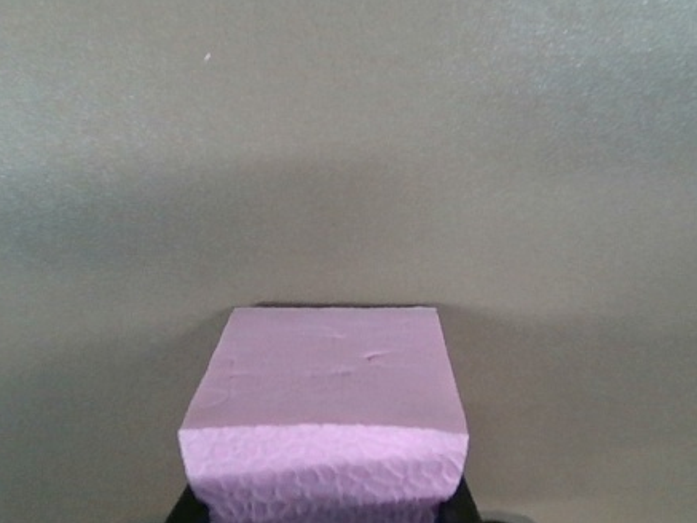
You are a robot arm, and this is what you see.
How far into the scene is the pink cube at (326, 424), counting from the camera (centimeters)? About 12.0 cm.
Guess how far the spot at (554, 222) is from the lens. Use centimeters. About 17.6 cm.
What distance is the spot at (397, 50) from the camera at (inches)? About 6.7 in.
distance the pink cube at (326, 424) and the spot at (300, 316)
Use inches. About 2.1 in.
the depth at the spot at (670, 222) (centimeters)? About 17.3 cm.
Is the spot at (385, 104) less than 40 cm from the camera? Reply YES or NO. YES.
